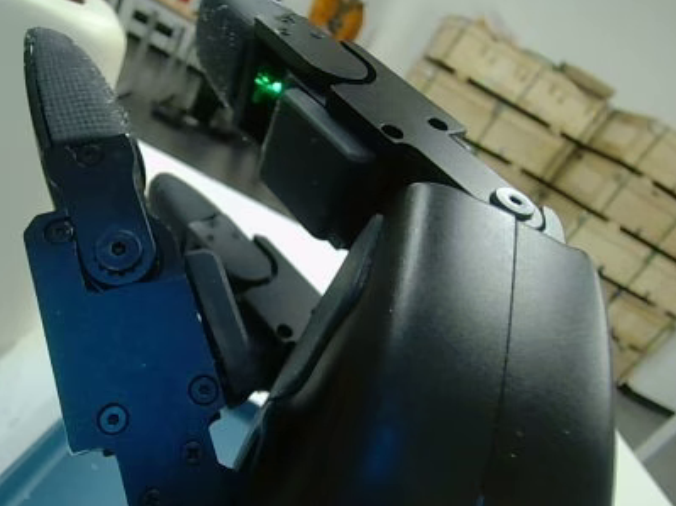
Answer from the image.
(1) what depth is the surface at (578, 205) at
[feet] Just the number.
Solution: 9.9
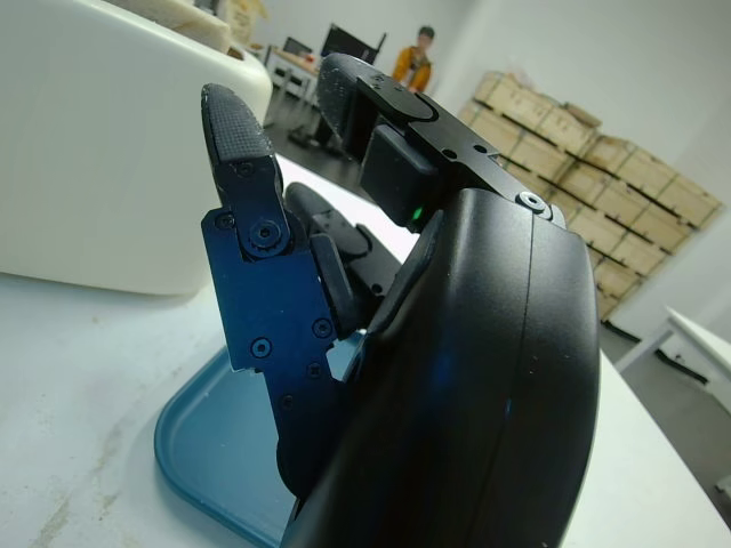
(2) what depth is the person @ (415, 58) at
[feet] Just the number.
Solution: 10.2
